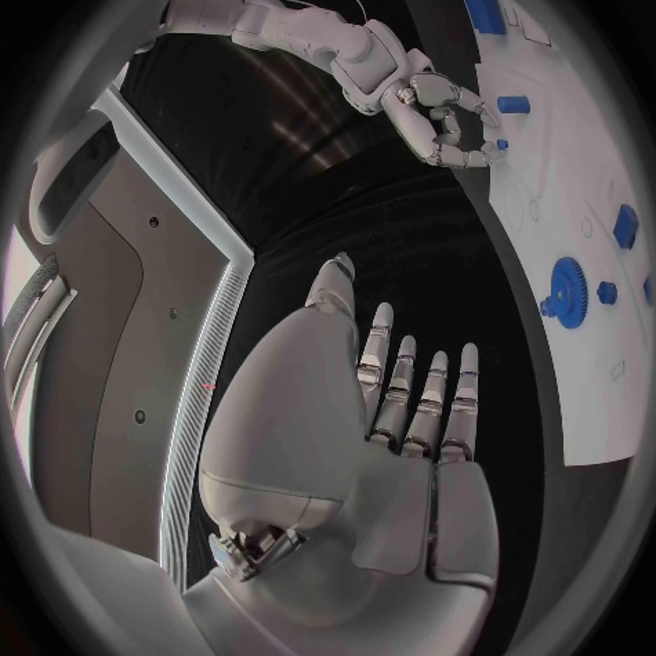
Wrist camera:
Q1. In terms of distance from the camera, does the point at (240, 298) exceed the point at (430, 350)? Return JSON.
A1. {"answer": true}

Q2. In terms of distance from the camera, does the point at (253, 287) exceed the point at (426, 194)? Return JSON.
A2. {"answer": true}

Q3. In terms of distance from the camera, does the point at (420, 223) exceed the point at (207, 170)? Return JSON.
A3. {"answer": false}

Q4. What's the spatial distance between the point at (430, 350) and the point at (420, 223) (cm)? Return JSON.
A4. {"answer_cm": 53.1}

